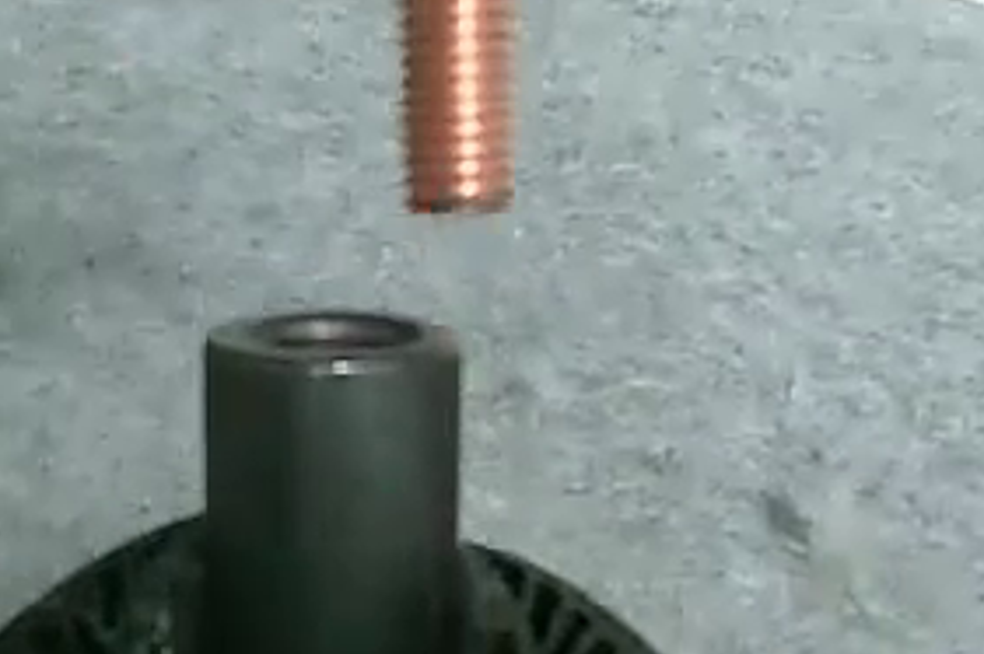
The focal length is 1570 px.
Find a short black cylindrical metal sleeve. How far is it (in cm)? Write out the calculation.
Location: (330, 466)
Opposite edges: (204, 575), (463, 585)
Span in the image = sqrt((463 - 204)^2 + (585 - 575)^2) = 259 px
True span: about 1.9 cm
Depth = focal length * true span / span in the image = 1570 * 1.9 / 259 = 11.5 cm
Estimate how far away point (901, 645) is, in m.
0.258
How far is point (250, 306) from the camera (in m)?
0.311
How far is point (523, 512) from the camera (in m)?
0.273
